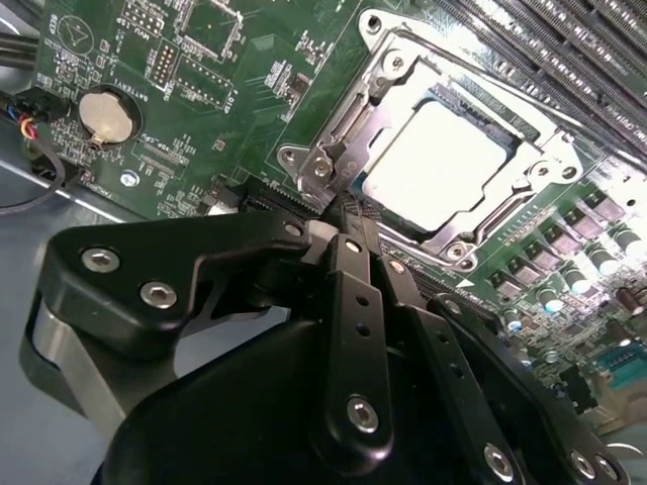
**What is the true 3D distance from the spot at pixel (x=428, y=325) to the spot at pixel (x=220, y=317)? Measure in cm. No need to be exact.**
I'd say 5 centimetres.

**By what amount is the spot at pixel (x=254, y=237) deeper than the spot at pixel (x=382, y=360)? Measure in cm. No need to be exact.**
That's about 2 centimetres.

**How big is the depth gap between the motherboard at (x=244, y=112) and the spot at pixel (x=220, y=317)? Measure in cm. No need to be exact.**
It's 5 centimetres farther away.

**Check whether the spot at pixel (x=428, y=325) lies at a greater depth than the spot at pixel (x=226, y=15). True or false?**
False.

**Can you tell how far the spot at pixel (x=430, y=260) is from the camera? Measure in cm. No need to be exact.**
It's 18 centimetres away.

